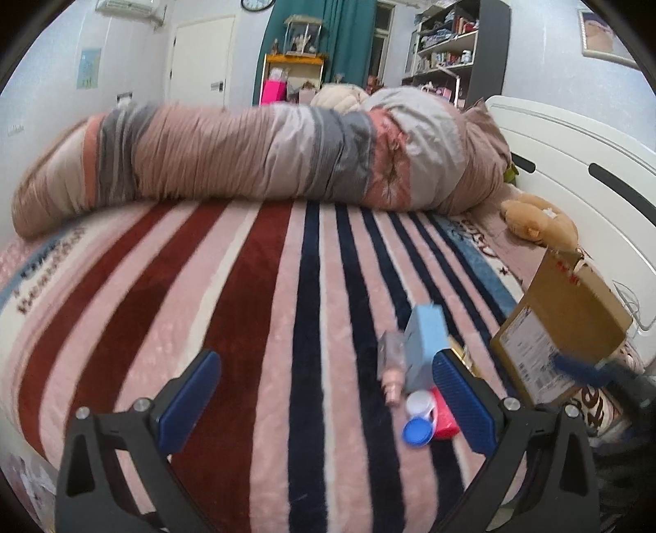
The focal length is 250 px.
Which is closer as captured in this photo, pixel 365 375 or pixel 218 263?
pixel 365 375

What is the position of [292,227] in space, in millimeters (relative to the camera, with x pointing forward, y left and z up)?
(502, 70, 102)

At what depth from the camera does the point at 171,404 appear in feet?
0.209

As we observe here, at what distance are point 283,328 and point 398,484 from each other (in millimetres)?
218

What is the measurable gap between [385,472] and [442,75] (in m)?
2.287

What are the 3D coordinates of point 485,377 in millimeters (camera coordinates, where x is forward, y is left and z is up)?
(267, -211, -133)

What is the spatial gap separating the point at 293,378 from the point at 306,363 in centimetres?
2.3

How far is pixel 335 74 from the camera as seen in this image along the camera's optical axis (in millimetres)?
2044

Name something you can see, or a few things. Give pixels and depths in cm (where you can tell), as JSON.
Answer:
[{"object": "open cardboard box", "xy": [562, 324]}, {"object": "blue cup", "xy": [418, 423], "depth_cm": 20.3}]

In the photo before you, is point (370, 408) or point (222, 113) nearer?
point (370, 408)

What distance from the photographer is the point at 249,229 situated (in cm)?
46.8

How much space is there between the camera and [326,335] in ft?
0.975

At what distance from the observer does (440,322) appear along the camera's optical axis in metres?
0.236

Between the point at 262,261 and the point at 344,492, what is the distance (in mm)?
338

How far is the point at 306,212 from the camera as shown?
56.9 cm

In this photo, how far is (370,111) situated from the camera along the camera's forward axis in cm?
58.2

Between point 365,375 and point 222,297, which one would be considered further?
point 222,297

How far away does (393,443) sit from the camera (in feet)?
0.653
